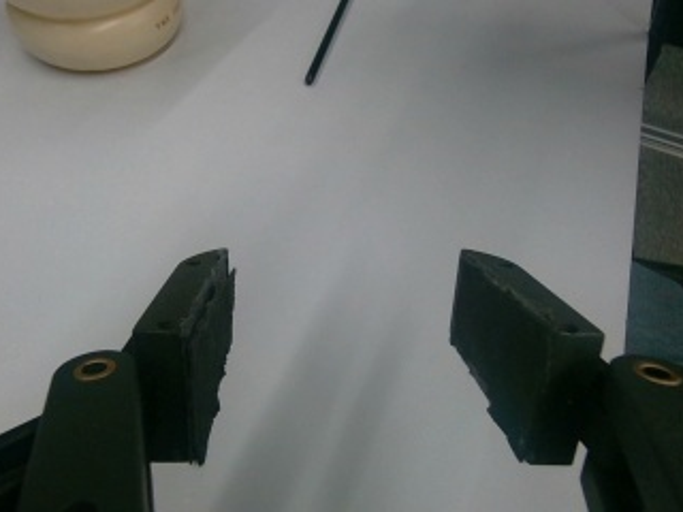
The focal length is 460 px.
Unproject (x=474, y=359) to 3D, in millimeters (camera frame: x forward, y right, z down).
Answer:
(93, 26, 20)

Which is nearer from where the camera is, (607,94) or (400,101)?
(400,101)

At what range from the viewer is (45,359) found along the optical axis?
6.93 inches

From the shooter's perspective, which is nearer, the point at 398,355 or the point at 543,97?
the point at 398,355

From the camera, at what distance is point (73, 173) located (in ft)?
0.744

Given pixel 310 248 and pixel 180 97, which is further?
pixel 180 97

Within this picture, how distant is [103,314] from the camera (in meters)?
0.189

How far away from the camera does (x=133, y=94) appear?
0.261m

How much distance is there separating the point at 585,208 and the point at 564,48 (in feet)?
0.452

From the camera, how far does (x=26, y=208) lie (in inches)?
8.39

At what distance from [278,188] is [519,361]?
0.175 meters

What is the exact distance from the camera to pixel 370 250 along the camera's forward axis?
8.66 inches

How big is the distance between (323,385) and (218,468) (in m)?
0.049

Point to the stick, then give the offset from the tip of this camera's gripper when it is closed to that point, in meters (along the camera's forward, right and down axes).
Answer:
[327, 43], offset (0.185, -0.010, -0.145)

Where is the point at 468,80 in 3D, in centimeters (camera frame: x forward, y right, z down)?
(29.5, 7.8, -11.0)

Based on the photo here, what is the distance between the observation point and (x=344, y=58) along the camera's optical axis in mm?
295

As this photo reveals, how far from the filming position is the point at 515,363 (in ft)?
0.262

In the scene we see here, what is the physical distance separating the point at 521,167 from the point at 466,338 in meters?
0.190
